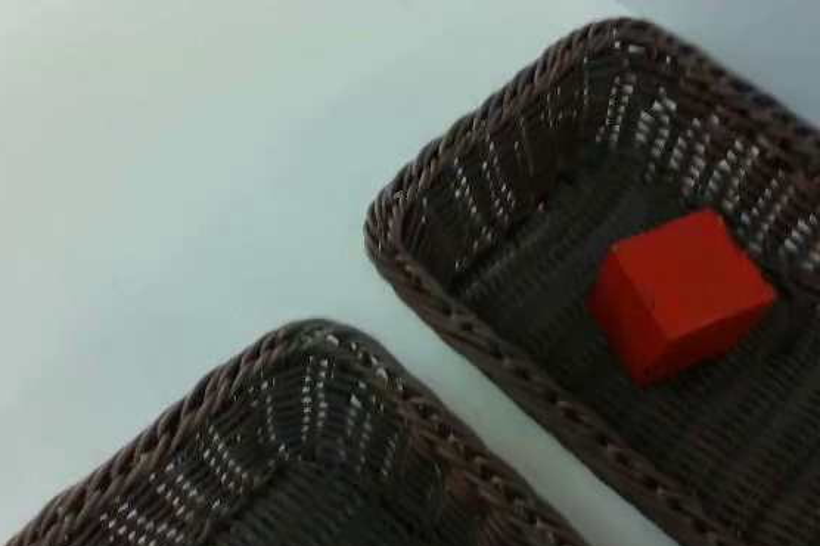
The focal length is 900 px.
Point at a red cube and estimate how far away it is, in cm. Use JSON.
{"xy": [682, 292], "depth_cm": 37.1}
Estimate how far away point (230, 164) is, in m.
0.483
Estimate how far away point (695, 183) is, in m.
0.444
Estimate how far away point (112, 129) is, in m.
0.492
